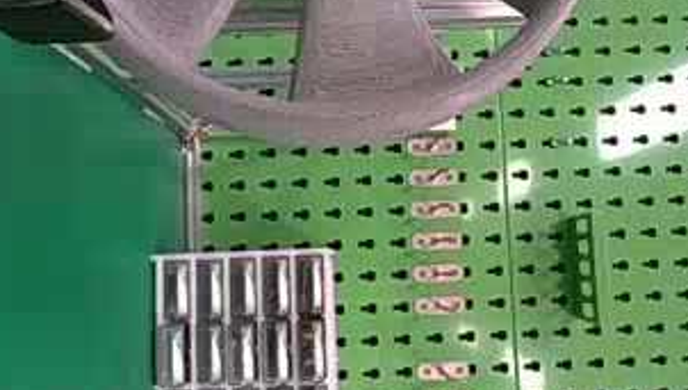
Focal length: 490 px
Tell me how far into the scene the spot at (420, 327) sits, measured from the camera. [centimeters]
74.9 centimeters
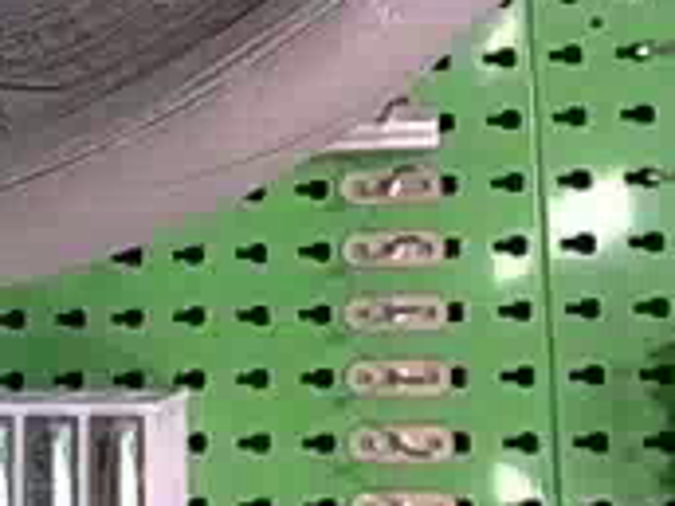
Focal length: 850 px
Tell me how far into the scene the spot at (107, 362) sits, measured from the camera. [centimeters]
66.4 centimeters
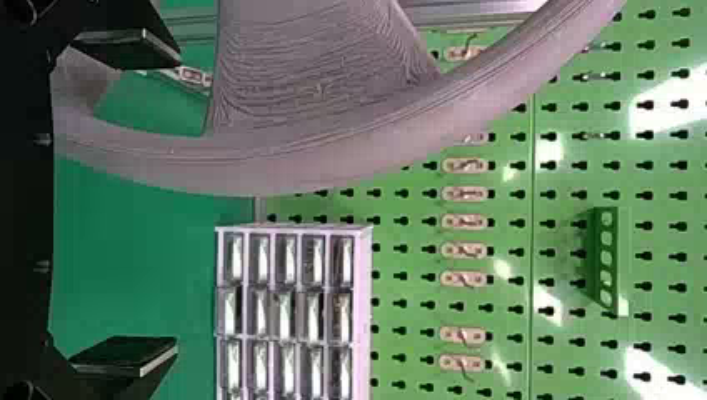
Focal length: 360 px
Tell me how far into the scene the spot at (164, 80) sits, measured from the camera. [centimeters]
43.5 centimeters
